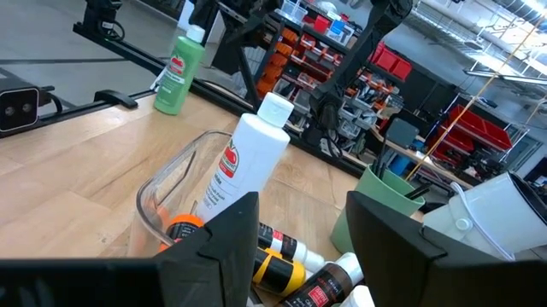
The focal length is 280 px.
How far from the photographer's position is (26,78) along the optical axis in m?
1.898

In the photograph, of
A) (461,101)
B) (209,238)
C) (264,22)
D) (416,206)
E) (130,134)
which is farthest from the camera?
(461,101)

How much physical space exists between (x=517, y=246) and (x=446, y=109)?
374.7cm

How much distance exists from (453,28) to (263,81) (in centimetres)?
292.8

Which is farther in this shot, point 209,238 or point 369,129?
point 369,129

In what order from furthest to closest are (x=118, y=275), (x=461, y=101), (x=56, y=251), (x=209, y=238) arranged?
(x=461, y=101) > (x=56, y=251) > (x=209, y=238) > (x=118, y=275)

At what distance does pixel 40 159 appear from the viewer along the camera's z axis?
0.921ft

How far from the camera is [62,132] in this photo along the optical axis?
1.094ft

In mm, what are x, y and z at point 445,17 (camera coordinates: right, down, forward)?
(2234, -1813, 3610)

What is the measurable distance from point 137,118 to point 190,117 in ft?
0.379

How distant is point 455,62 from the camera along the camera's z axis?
3.752 metres

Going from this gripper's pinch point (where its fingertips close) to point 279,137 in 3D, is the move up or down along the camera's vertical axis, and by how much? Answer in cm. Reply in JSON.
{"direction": "up", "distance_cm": 3.5}

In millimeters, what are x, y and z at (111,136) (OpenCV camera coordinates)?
(-220, -25, 371)

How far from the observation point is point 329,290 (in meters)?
0.234

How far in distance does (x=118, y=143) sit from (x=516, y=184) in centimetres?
54.9

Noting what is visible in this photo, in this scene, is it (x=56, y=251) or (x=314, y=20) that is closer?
(x=56, y=251)

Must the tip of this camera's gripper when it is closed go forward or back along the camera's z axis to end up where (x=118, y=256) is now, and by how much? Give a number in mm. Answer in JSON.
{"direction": "forward", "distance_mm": 123}

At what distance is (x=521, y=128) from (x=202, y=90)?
4560 mm

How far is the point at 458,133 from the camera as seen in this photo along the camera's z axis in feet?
11.411

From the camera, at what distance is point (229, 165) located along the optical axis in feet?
0.854

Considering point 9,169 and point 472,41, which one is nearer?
point 9,169

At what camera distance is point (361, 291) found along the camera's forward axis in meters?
0.174

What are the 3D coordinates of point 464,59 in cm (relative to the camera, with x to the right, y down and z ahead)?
(257.4, -131.2, 374.8)

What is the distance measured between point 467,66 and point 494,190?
429.0 cm

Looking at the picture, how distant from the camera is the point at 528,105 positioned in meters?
3.618

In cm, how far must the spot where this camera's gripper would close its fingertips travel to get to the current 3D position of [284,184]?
38.2

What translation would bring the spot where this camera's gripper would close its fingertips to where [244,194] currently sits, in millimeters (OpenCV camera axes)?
(-40, 18, 155)
